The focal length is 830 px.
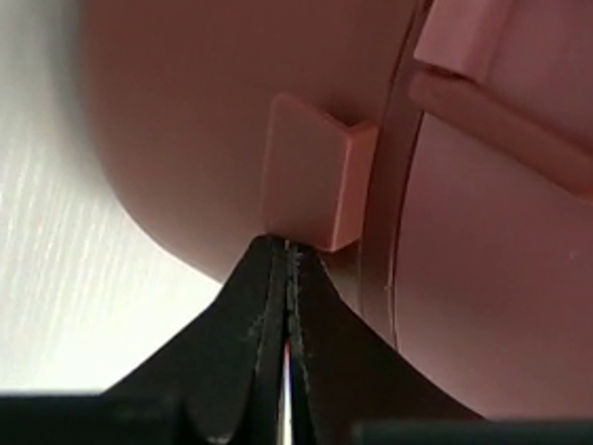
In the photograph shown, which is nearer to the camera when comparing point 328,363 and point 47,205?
point 328,363

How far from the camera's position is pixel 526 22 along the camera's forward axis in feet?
0.398

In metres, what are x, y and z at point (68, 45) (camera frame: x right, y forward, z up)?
(-0.054, 0.190, 0.042)

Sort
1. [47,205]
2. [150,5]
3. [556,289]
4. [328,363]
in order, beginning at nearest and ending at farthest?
1. [328,363]
2. [556,289]
3. [150,5]
4. [47,205]

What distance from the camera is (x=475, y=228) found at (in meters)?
0.127

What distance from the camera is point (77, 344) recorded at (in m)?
0.234

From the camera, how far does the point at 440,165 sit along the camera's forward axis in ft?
0.425

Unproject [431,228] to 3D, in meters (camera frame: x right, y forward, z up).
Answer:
(0.021, 0.132, -0.001)

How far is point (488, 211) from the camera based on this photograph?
0.126 metres

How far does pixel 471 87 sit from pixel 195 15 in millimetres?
62

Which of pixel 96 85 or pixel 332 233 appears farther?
pixel 96 85

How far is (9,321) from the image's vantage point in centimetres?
21.0

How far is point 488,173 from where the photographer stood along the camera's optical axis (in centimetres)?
12.5

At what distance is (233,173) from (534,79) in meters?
0.063

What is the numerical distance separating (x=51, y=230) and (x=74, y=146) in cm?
2.3

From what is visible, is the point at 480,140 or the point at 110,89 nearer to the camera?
the point at 480,140

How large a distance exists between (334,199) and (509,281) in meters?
0.030

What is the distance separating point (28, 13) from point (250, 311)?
0.106 m

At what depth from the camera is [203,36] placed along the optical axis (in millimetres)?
160

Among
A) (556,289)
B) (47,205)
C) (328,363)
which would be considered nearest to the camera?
(328,363)

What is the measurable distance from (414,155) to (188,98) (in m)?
0.054

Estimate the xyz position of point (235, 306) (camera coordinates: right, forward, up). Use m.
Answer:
(-0.008, 0.110, -0.011)

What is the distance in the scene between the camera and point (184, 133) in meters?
0.168
